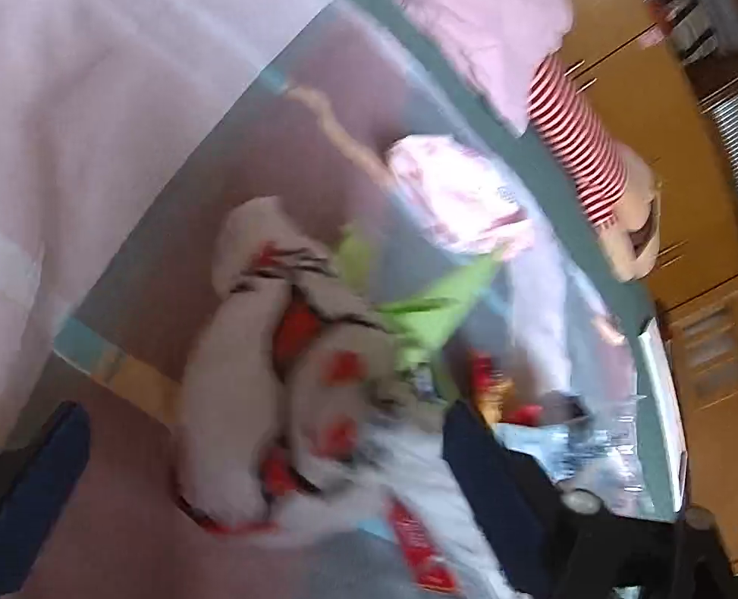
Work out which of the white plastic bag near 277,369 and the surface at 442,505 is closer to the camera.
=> Going with the white plastic bag near 277,369.
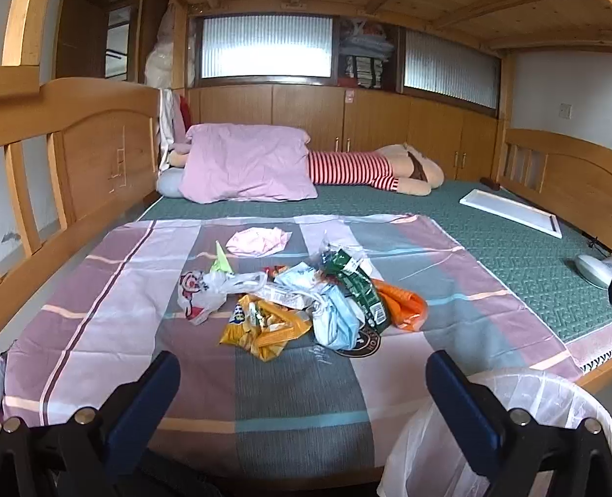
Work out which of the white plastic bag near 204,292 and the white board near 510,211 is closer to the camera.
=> Going with the white plastic bag.
